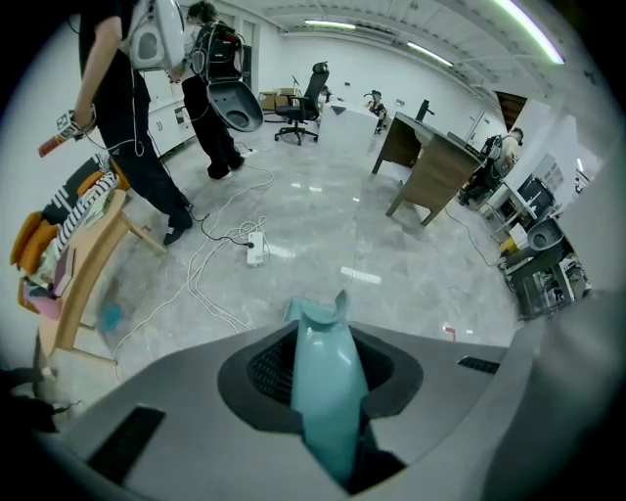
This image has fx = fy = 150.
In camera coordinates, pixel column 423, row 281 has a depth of 86.5 centimetres.
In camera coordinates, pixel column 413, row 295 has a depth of 80.6 centimetres.
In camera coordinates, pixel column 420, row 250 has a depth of 100.9 centimetres.
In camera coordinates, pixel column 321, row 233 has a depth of 96.5 centimetres.
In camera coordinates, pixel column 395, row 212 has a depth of 119.7 centimetres.
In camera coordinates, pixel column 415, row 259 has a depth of 95.0 centimetres.
